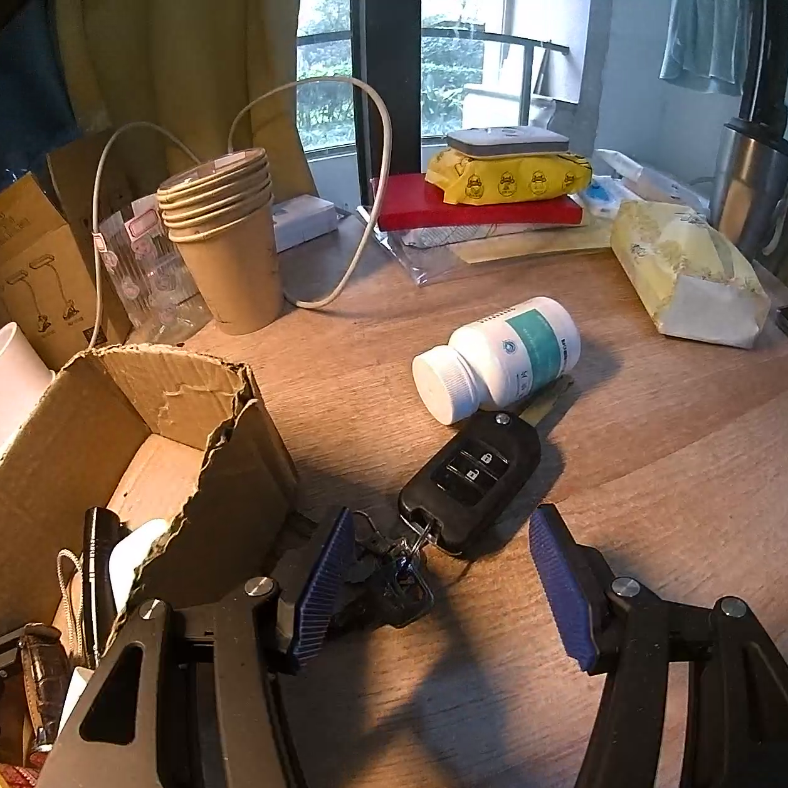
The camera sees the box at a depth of 10.8 centimetres.
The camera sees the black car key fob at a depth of 14.9 centimetres.
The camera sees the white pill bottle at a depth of 16.1 centimetres.
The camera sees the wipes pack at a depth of 19.1 centimetres.
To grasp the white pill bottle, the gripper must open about 4.2 centimetres.
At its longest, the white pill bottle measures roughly 8.2 centimetres.
